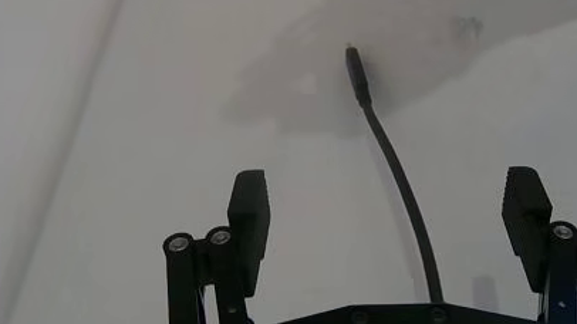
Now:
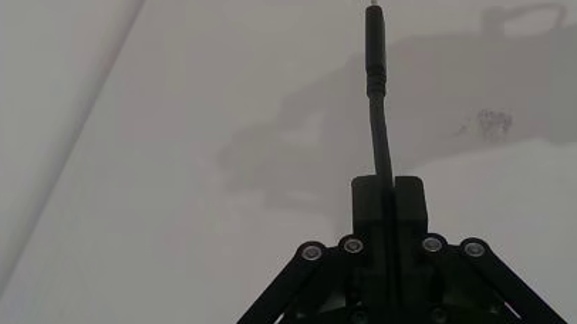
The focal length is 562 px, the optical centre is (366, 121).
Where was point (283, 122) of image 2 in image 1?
[265, 59]
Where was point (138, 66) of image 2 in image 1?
[131, 28]
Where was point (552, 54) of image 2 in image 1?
out of view
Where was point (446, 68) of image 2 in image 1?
out of view
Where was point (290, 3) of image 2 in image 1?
out of view
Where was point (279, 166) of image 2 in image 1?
[263, 101]
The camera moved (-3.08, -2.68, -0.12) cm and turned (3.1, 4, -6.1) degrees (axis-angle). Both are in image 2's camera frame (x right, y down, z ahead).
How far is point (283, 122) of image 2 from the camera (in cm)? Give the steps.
Match in image 1: (265, 59)
Lens distortion: small
With the camera's turn undone = (265, 59) rotated by (-3.1, -4, 6.1) degrees = (230, 76)
Shift in x = 230 - 283 = -53 px
Pixels from centre = 230 - 366 = -136 px
Depth = (focal length × move right - pixels from centre × move ahead) / shift = (562 × (-3.08) - (-136) × (-0.12)) / (-53) = (-1730.96 - 16.32) / (-53) = -1747.28 / (-53) = 33.0 cm
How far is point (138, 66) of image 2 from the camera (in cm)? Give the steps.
Match in image 1: (131, 28)
Lens distortion: small
With the camera's turn undone = (131, 28) rotated by (-3.1, -4, 6.1) degrees = (96, 29)
Shift in x = 96 - 138 = -42 px
Pixels from centre = 96 - 366 = -270 px
Depth = (focal length × move right - pixels from centre × move ahead) / shift = (562 × (-3.08) - (-270) × (-0.12)) / (-42) = (-1730.96 - 32.4) / (-42) = -1763.36 / (-42) = 42.0 cm
